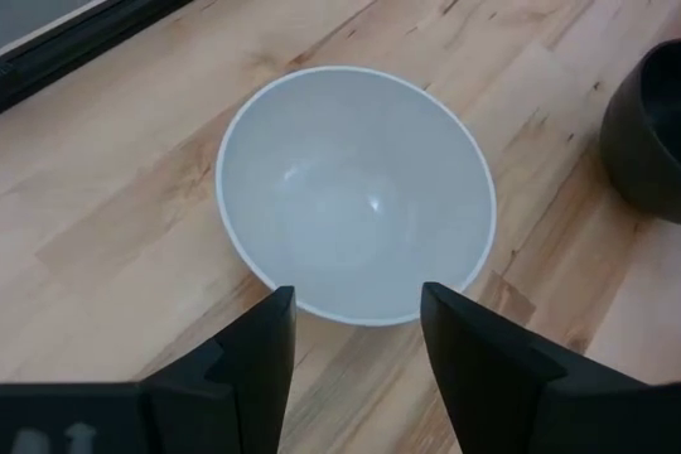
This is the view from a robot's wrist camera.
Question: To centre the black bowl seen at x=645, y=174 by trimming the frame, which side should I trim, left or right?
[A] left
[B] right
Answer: [A] left

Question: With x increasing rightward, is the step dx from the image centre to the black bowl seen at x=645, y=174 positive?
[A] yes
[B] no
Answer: [A] yes

